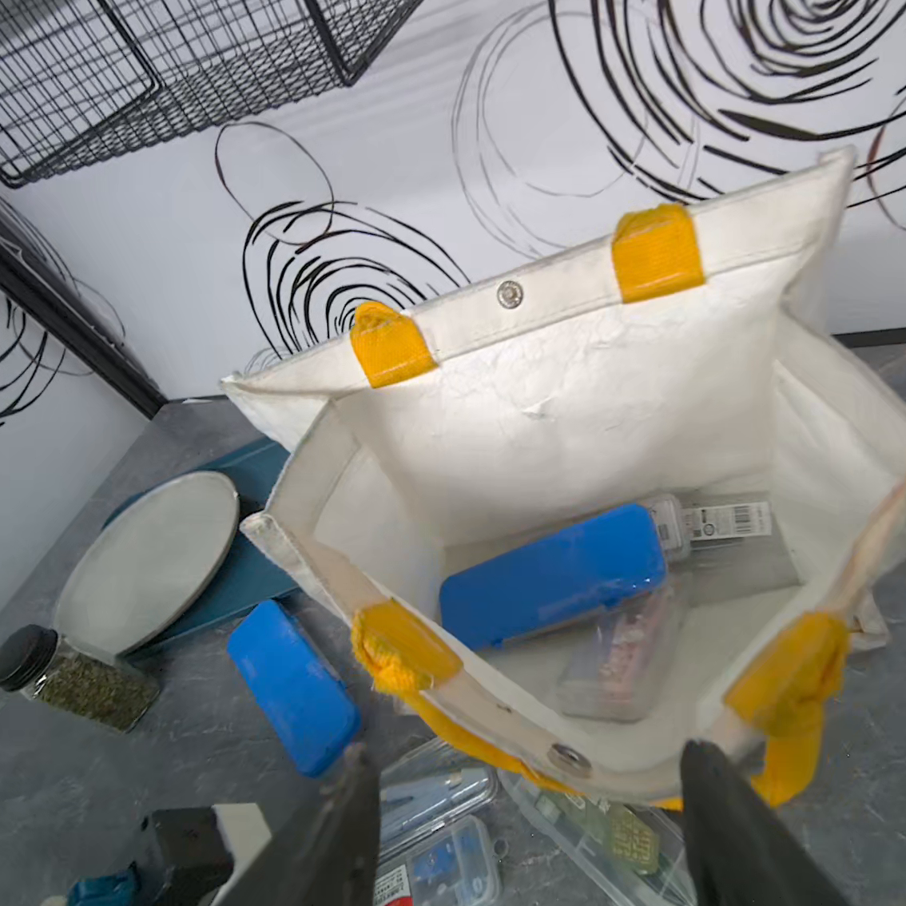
**Question:** aim check on the canvas bag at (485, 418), tolerance 20 mm
**Answer:** no

**Question:** gripper to the blue case at (293, 684): go left or go right?
**Answer:** left

**Question:** how far forward must the claw go to be level with the canvas bag
Give it in mm. Leave out the unit.
**Answer:** 217

**Question:** how far in front of the tool tip is the blue case at (293, 684), along the approach
Give it in mm. Leave out the unit.
**Answer:** 230

